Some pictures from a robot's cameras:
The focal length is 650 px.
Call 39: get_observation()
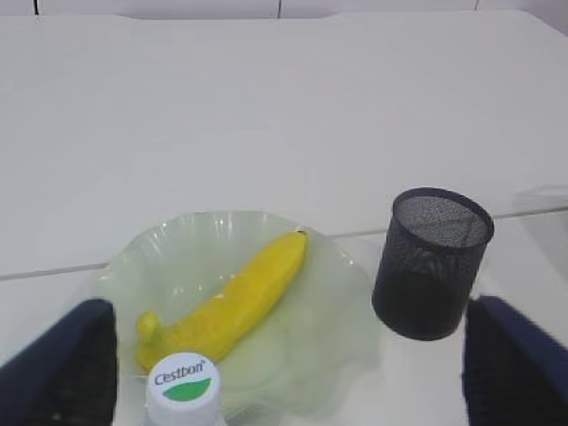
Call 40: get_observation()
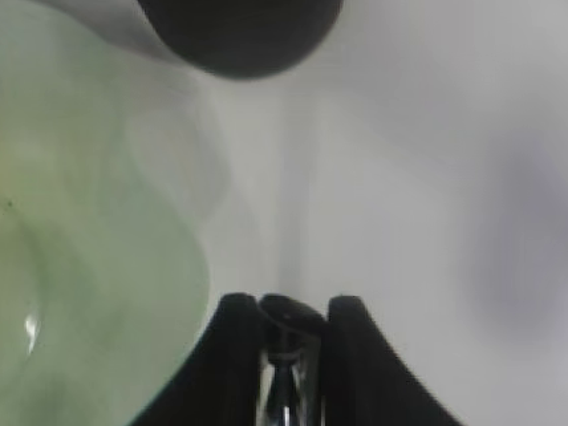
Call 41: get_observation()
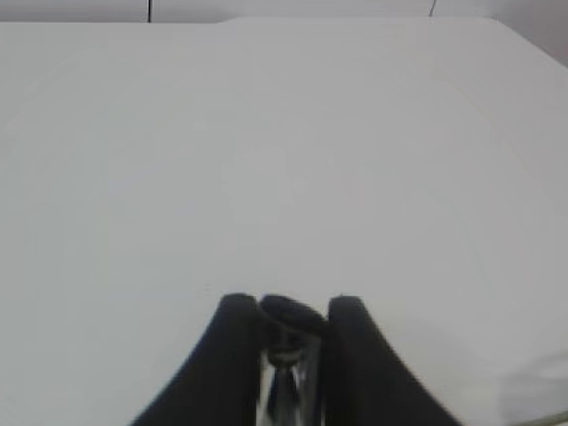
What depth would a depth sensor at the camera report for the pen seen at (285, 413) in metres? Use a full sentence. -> The pen seen at (285, 413) lies at roughly 0.116 meters from the camera.
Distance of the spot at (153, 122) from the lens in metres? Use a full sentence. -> The spot at (153, 122) appears at a camera distance of 0.592 meters.
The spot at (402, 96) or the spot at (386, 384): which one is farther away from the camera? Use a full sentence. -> Between the spot at (402, 96) and the spot at (386, 384), the more distant from the lens is the spot at (402, 96).
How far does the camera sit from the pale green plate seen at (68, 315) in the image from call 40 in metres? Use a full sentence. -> The z-distance from the camera to the pale green plate seen at (68, 315) in the image from call 40 is 0.240 meters.
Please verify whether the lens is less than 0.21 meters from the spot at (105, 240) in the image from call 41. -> no
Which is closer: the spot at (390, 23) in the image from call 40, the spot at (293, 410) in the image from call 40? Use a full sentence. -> For the spot at (390, 23) in the image from call 40 versus the spot at (293, 410) in the image from call 40, closer to the camera is the spot at (293, 410) in the image from call 40.
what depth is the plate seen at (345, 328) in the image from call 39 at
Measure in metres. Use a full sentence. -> In camera coordinates, the plate seen at (345, 328) in the image from call 39 has a depth of 0.531 meters.
